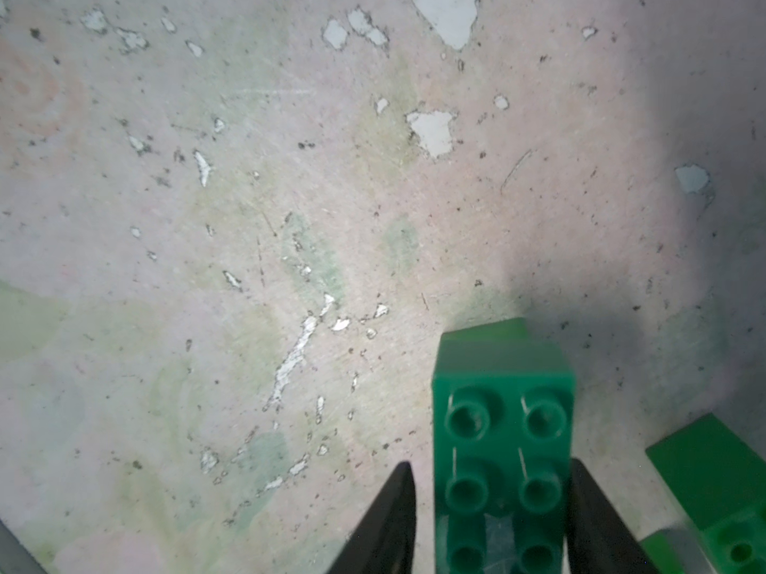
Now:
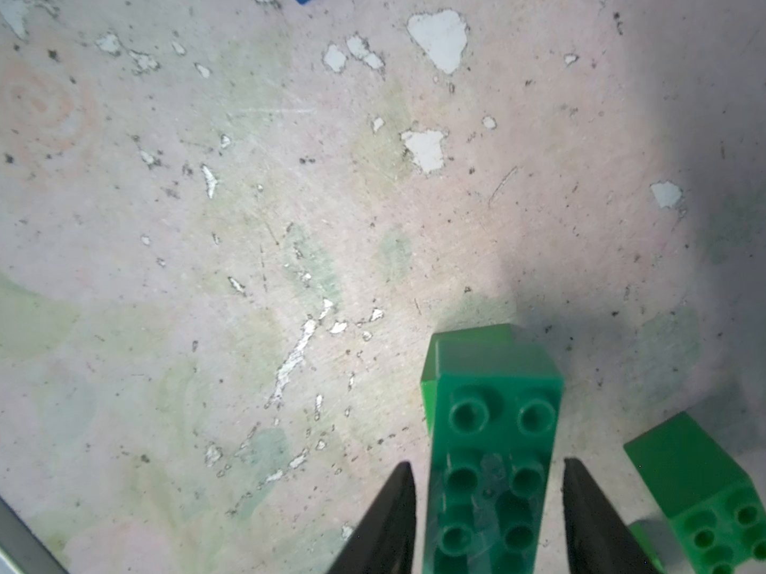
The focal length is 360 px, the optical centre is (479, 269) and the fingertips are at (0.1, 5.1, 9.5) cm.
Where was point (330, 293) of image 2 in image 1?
[331, 287]
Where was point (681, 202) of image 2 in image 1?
[708, 187]
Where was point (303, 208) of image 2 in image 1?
[303, 196]
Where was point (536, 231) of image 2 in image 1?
[551, 219]
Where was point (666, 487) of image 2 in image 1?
[694, 495]
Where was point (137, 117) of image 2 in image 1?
[125, 100]
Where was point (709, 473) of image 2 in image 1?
[743, 480]
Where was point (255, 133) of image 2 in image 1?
[251, 116]
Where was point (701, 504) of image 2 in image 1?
[737, 514]
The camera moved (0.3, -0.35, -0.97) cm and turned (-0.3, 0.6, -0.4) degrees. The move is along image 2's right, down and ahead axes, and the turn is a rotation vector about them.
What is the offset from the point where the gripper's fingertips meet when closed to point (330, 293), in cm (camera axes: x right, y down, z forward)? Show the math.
In image 1: (331, 287)
Lens distortion: small
Without the rotation = (331, 287) rotated by (0.3, -0.6, 0.4) degrees = (326, 284)
Shift in y = 284 - 293 = -9 px, too small to triangulate
Depth by eye ≈ 14.4 cm
Right of the camera = (x - centre x) × depth / focal length = (330 - 479) × 14.4 / 360 = -6.0 cm
Down from the camera = (y - centre y) × depth / focal length = (293 - 269) × 14.4 / 360 = 1.0 cm
From the fingertips = (right, down, depth) - fingertips = (-6.0, 1.0, 14.4) - (0.1, 5.1, 9.5) = (-6.1, -4.1, 4.9) cm
Between the fingers? no
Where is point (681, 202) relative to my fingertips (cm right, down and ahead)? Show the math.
In image 1: (708, 187)
Lens distortion: small
Without the rotation = (708, 187) rotated by (0.3, -0.6, 0.4) degrees = (704, 187)
Shift in x = 704 - 681 = 23 px
Pixels from centre = 704 - 479 = 225 px
Depth = (focal length × move right - pixels from centre × move ahead) / shift = (360 × 0.3 - 225 × (-0.97)) / 23 = (108 - (-218.25)) / 23 = 326.25 / 23 = 14.2 cm
Right of the camera = (x - centre x) × depth / focal length = (681 - 479) × 14.2 / 360 = 8.0 cm
Down from the camera = (y - centre y) × depth / focal length = (202 - 269) × 14.2 / 360 = -2.6 cm
From the fingertips = (right, down, depth) - fingertips = (8.0, -2.6, 14.2) - (0.1, 5.1, 9.5) = (7.9, -7.7, 4.7) cm
Between the fingers? no
